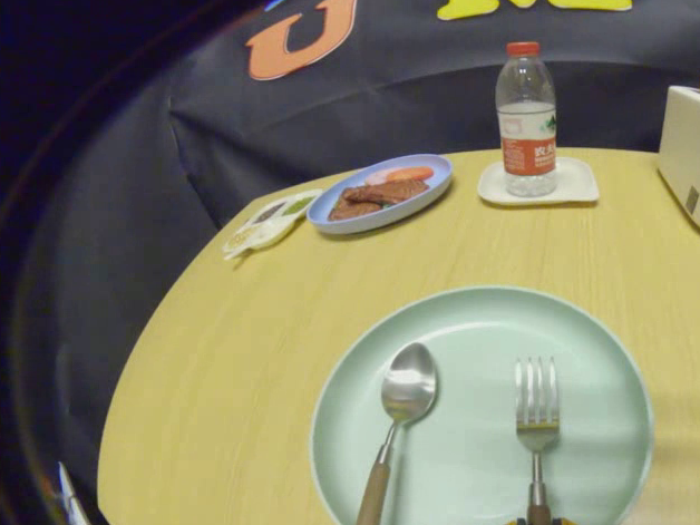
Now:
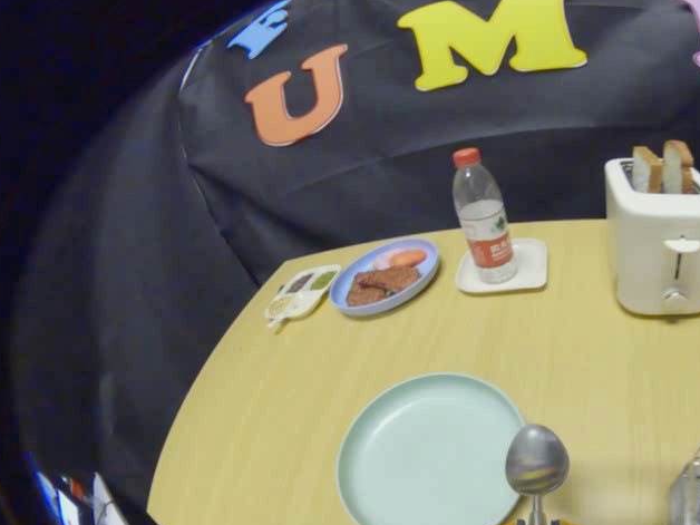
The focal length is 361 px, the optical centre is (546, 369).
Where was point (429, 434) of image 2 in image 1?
[464, 379]
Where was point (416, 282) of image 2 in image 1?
[423, 193]
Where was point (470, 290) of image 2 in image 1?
[500, 201]
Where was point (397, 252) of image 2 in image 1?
[396, 169]
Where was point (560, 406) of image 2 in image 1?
[658, 338]
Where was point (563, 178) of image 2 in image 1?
[592, 115]
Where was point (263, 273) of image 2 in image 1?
[227, 215]
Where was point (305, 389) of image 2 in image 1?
[267, 328]
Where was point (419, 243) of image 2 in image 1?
[425, 160]
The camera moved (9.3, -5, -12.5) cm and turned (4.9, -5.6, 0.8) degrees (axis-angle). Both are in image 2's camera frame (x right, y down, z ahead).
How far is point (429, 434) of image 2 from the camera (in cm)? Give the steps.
Same point in image 1: (464, 379)
Lens distortion: too large to triangulate
Depth ≈ 36.0 cm
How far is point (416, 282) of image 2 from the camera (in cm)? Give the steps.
Same point in image 1: (423, 193)
Lens distortion: too large to triangulate
Depth ≈ 51.3 cm
